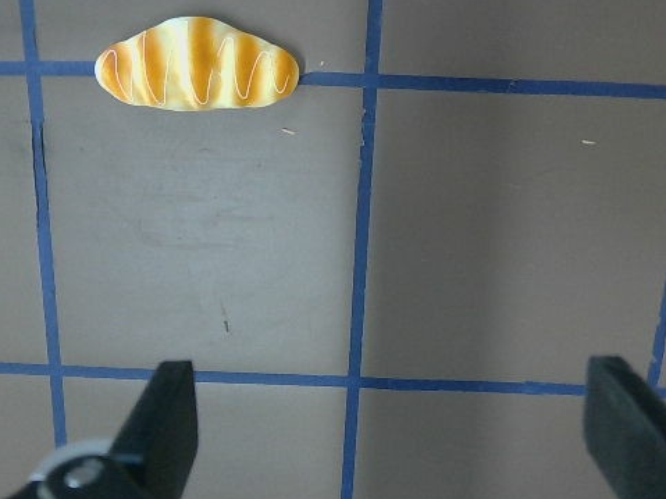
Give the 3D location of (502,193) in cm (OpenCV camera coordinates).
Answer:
(12.5, -4.1, 47.5)

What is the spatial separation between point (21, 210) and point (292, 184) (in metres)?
0.204

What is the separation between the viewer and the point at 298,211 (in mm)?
483

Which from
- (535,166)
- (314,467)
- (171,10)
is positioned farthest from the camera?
(314,467)

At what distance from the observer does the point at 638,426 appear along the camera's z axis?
0.120 m

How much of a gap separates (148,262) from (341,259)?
0.482 feet

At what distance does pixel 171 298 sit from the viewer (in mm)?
508

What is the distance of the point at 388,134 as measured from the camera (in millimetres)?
463

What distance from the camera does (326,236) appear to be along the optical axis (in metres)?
0.489

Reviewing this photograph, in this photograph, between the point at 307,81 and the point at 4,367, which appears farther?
the point at 4,367

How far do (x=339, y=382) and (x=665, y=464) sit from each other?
1.396ft

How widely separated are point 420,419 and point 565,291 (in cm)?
15.5

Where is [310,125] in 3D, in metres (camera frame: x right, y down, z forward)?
(-0.016, -0.089, 0.462)

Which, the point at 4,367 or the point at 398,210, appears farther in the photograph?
the point at 4,367

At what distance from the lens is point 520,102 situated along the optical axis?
453 mm

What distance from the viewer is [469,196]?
18.73 inches

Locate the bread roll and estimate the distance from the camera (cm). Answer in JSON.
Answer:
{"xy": [198, 64], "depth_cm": 41.8}

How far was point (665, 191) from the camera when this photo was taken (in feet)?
1.543
